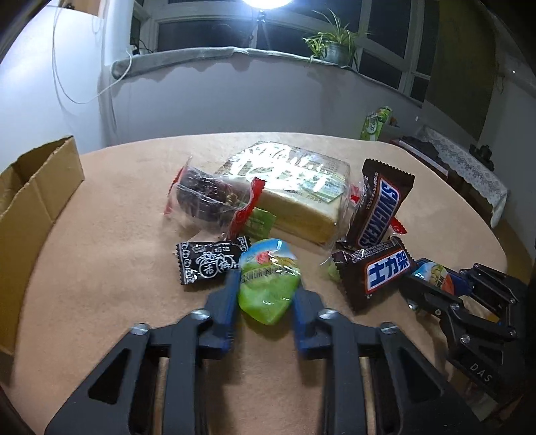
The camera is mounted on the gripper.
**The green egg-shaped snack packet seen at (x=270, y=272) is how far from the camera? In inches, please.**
4.2 inches.

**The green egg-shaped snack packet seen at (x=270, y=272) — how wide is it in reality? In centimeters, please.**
3.2 centimeters.

